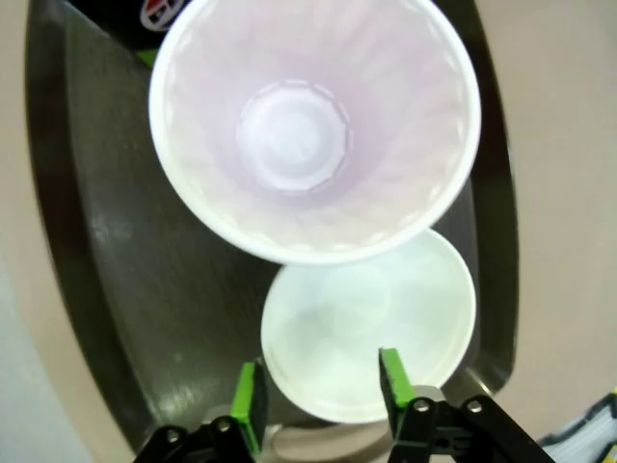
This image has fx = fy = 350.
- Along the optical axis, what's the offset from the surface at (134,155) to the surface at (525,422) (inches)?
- 3.3 in
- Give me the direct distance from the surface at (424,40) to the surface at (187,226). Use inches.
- 6.2 in
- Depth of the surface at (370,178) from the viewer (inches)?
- 6.1 in
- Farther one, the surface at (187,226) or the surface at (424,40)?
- the surface at (187,226)
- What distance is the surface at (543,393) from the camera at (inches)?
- 10.4 in
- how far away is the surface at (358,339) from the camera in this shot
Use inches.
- 8.0 in
